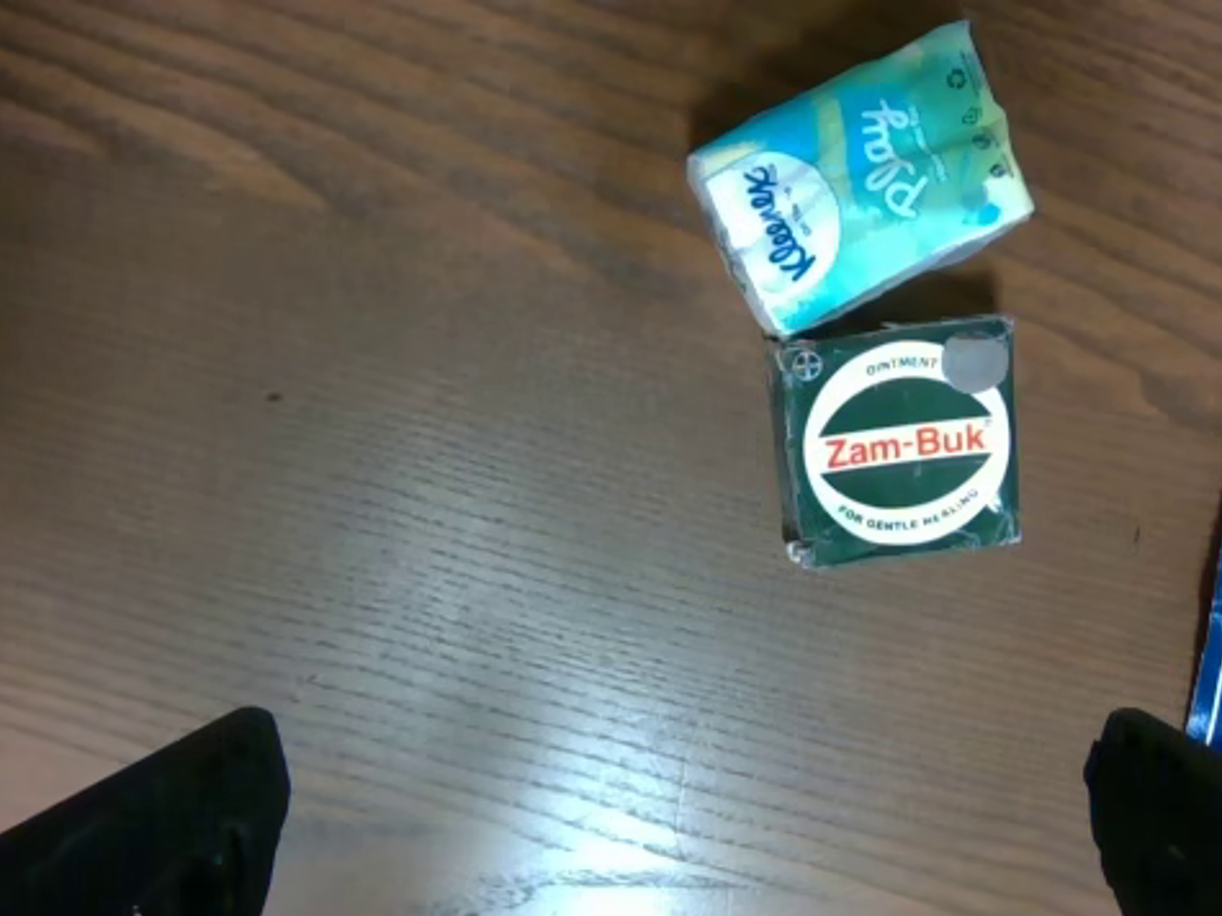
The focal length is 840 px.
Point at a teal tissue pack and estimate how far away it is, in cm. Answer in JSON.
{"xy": [860, 183], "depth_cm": 20.2}
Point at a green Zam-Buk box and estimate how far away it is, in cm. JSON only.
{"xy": [893, 400], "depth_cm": 22.2}
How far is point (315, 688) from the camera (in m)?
0.257
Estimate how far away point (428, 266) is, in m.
0.234
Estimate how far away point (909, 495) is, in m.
0.227
